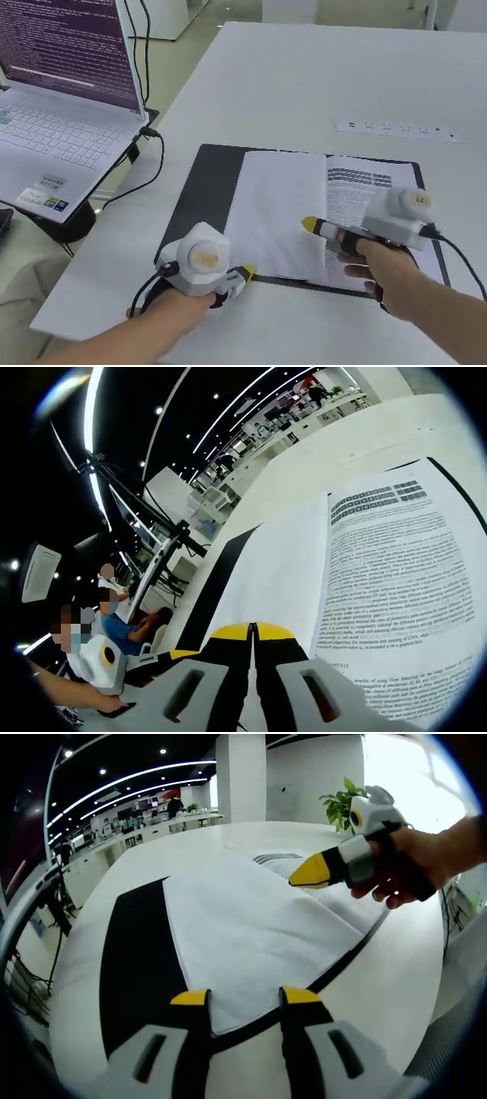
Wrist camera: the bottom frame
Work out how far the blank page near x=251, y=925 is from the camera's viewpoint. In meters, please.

0.181 metres

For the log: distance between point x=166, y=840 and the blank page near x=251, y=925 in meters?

0.747 metres

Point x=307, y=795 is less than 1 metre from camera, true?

No

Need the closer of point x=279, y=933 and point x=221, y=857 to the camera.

Point x=279, y=933

